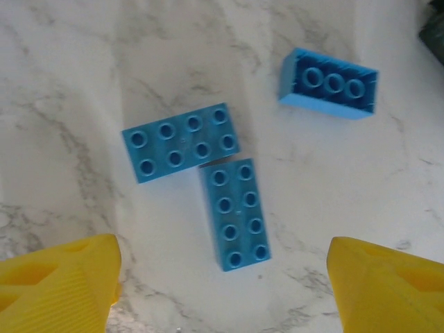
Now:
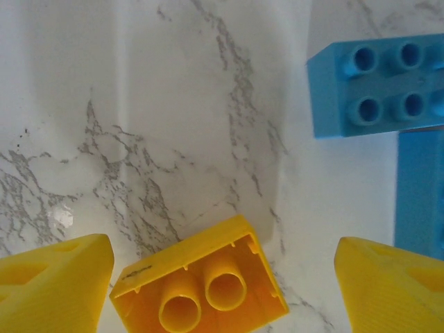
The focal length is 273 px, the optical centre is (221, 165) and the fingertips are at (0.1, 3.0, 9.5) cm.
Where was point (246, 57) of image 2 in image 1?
[83, 142]
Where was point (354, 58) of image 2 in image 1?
[131, 140]
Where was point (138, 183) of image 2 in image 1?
[21, 237]
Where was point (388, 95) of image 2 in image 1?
[160, 155]
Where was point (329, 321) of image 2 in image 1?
[178, 301]
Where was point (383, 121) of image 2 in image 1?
[162, 170]
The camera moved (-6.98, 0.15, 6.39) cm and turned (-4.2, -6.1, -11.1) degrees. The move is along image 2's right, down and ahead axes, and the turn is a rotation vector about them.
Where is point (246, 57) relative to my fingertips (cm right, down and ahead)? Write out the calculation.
In image 1: (83, 142)
Lens distortion: small
With the camera's turn undone = (83, 142) rotated by (4.2, 6.1, 11.1) degrees = (125, 101)
Disparity in x = 125 - 246 = -121 px
Pixels from centre = 125 - 221 = -96 px
Depth = (focal length * move right - pixels from centre * move ahead) / disparity = (273 * (-6.98) - (-96) * 6.39) / (-121) = (-1905.54 - (-613.44)) / (-121) = -1292.1 / (-121) = 10.7 cm
Right of the camera = (x - centre x) * depth / focal length = (246 - 221) * 10.7 / 273 = 1.0 cm
Down from the camera = (y - centre y) * depth / focal length = (57 - 165) * 10.7 / 273 = -4.2 cm
From the fingertips = (right, down, depth) - fingertips = (1.0, -4.2, 10.7) - (0.1, 3.0, 9.5) = (0.9, -7.2, 1.2) cm
Would closing now pinch that exact spot? no
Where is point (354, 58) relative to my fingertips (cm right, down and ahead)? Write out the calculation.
In image 1: (131, 140)
Lens distortion: small
With the camera's turn undone = (131, 140) rotated by (4.2, 6.1, 11.1) degrees = (169, 107)
Disparity in x = 169 - 354 = -185 px
Pixels from centre = 169 - 221 = -52 px
Depth = (focal length * move right - pixels from centre * move ahead) / disparity = (273 * (-6.98) - (-52) * 6.39) / (-185) = (-1905.54 - (-332.28)) / (-185) = -1573.26 / (-185) = 8.5 cm
Right of the camera = (x - centre x) * depth / focal length = (354 - 221) * 8.5 / 273 = 4.1 cm
Down from the camera = (y - centre y) * depth / focal length = (58 - 165) * 8.5 / 273 = -3.3 cm
From the fingertips = (right, down, depth) - fingertips = (4.1, -3.3, 8.5) - (0.1, 3.0, 9.5) = (4.0, -6.3, -1.0) cm
Would closing now pinch that exact spot? no
